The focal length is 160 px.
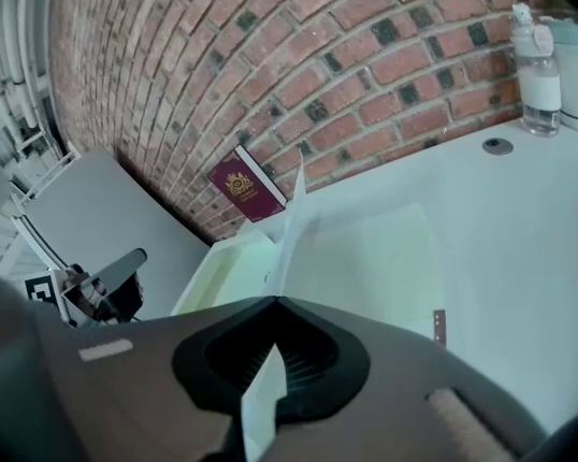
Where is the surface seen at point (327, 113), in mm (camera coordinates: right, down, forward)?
(80, -234, 275)

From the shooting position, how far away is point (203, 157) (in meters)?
0.45

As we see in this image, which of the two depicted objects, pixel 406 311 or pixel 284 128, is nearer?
pixel 406 311

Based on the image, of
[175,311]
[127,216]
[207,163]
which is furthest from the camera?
[127,216]

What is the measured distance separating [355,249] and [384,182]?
15.6 centimetres

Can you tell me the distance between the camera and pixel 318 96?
0.25 meters

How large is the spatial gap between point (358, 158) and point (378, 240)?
0.683ft

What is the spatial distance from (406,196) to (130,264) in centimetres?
42.0

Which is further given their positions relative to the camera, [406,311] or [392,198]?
[392,198]

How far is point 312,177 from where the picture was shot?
408 millimetres

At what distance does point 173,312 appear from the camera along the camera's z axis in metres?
0.34

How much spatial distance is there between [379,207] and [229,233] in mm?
697

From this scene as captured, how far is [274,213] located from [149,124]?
1.786ft

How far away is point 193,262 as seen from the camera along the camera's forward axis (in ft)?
2.42

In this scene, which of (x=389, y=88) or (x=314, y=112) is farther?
(x=314, y=112)

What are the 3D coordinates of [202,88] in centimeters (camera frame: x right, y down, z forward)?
(-20.5, -34.0, 27.3)

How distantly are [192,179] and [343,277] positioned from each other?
0.61 metres

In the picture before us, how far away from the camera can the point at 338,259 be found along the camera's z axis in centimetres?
24.7

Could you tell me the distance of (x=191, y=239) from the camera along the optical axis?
0.75m

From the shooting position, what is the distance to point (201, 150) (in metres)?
0.43

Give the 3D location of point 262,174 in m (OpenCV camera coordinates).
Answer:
(-0.070, -0.152, 0.417)

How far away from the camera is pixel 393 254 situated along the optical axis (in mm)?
196

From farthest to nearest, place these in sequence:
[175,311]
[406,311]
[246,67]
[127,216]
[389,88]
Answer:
1. [127,216]
2. [175,311]
3. [246,67]
4. [389,88]
5. [406,311]
